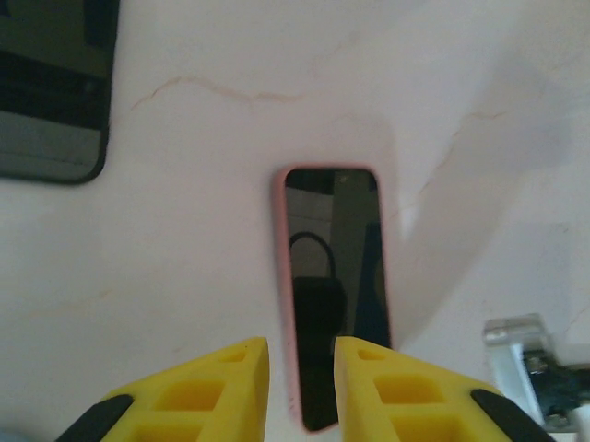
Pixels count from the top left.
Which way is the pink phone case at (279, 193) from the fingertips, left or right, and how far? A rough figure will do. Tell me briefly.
It comes to 1 cm to the left.
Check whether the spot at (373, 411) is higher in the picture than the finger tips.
Nope.
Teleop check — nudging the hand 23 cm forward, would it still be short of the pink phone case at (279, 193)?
Nope
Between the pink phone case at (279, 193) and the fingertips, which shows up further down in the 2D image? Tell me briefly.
In the 2D image, the fingertips appear further down.
